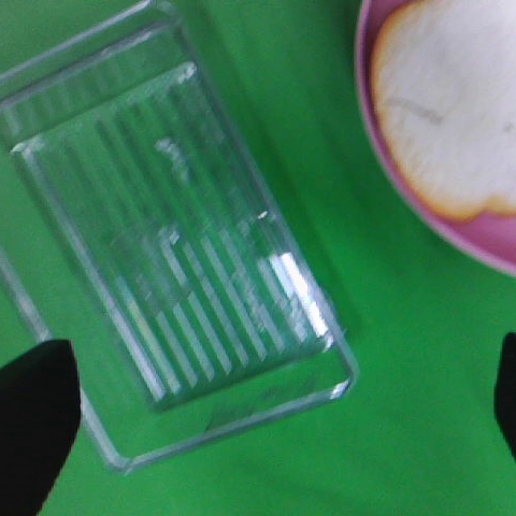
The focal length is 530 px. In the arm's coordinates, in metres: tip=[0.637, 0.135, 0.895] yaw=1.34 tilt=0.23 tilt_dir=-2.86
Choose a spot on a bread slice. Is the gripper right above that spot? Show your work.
Bread slice: pixel (503, 99)
Where the gripper would land: (316, 244)
Gap right in the picture ≈ 0.081 m
Gap up in the picture ≈ 0.074 m
Picture right, in the arm's axes = (cos(yaw), sin(yaw)) = (cos(1.34), sin(1.34)) = (0.229, 0.973)
Picture up, in the arm's axes = (-sin(yaw), cos(yaw)) = (-0.973, 0.229)
Move = gap right × picture right + gap up × picture up = 0.081 × (0.229, 0.973) + 0.074 × (-0.973, 0.229) = (-0.053, 0.096) m
Goal = tip + move = (0.637, 0.135) + (-0.053, 0.096) = (0.584, 0.231) m
Length of the move = √((-0.053)² + 0.096²) = 0.110 m
Lined up (within 0.02 m)? 0.110 ≥ 0.02, so no
